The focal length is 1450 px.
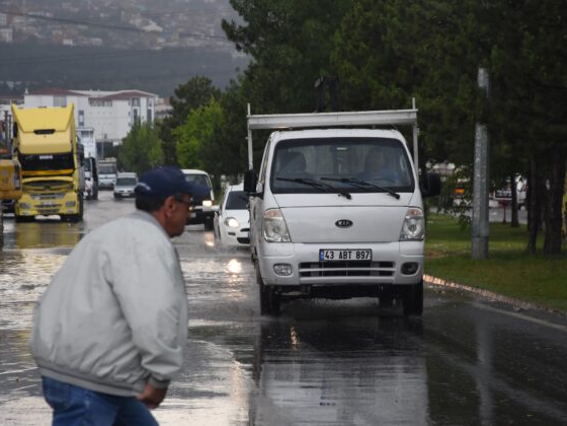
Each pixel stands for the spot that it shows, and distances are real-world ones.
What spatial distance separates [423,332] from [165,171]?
965 centimetres

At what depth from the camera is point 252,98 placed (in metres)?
57.6

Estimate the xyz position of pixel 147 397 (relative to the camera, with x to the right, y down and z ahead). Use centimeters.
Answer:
(-52, 70, 557)

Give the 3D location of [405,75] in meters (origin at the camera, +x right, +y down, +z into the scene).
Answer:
(3.20, -3.60, 38.08)

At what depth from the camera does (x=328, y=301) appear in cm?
1963

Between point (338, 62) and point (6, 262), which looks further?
point (338, 62)

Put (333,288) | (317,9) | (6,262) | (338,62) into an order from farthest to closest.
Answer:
(317,9), (338,62), (6,262), (333,288)

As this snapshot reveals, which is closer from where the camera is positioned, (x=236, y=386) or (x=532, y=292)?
(x=236, y=386)

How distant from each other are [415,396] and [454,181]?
2403 centimetres

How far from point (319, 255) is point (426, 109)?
14.7 m

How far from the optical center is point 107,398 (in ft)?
18.5

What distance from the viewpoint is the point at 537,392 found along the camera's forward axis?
35.8 ft

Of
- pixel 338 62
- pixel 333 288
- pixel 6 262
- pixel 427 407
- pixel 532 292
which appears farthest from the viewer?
pixel 338 62

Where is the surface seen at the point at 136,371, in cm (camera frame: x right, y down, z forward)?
(-57, 61, 560)

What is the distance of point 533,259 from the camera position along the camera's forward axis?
26.7 m

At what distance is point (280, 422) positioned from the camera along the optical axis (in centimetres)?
972

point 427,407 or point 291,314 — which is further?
point 291,314

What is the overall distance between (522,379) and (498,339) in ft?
9.84

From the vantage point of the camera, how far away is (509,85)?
23093mm

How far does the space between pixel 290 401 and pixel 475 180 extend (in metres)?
16.4

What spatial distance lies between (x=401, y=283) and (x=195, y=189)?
1076 cm

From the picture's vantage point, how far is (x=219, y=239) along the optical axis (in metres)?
37.1

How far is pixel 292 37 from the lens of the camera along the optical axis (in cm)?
5403
